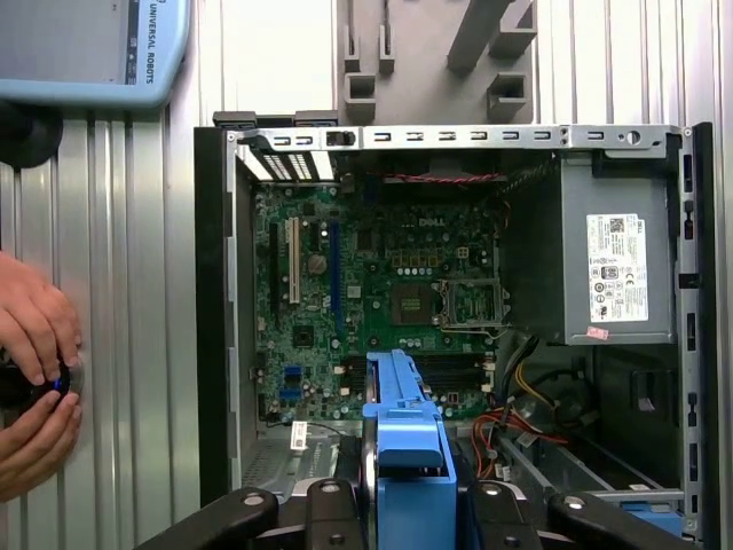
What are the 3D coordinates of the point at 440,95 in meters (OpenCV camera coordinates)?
(0.078, -0.195, 0.475)

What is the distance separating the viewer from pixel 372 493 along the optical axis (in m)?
0.120

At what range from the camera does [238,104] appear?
0.478 meters

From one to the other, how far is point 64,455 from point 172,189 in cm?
29.7

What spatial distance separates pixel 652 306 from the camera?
0.324 meters

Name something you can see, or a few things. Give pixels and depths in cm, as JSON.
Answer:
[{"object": "disk", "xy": [406, 430], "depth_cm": 12.7}]

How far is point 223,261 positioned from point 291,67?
10.84 inches

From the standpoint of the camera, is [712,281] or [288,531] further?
[712,281]

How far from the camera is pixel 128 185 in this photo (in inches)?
18.78

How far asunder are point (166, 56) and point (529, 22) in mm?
361

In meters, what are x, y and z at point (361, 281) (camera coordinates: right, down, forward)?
(-0.005, 0.000, 0.463)

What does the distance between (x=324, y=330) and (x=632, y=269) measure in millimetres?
278

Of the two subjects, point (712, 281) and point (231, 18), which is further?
point (231, 18)

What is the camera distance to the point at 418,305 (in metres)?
0.462

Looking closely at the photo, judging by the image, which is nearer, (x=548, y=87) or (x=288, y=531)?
(x=288, y=531)

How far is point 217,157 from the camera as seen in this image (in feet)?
1.006

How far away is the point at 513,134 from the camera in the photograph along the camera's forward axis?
0.309 metres

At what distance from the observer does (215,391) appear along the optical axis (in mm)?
305
